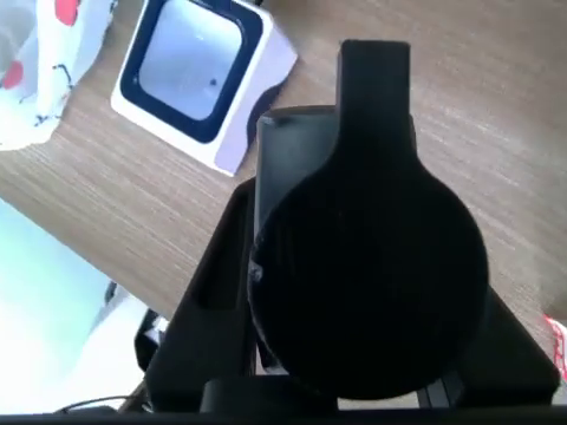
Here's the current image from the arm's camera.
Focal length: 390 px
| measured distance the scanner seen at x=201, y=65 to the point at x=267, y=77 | 4.4 cm |
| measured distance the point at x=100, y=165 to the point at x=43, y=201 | 7.1 cm |
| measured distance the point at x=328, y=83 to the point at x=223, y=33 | 8.9 cm |
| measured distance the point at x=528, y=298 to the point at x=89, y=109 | 38.2 cm |
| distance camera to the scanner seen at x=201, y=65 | 25.0 cm |
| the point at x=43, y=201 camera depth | 35.8 cm |
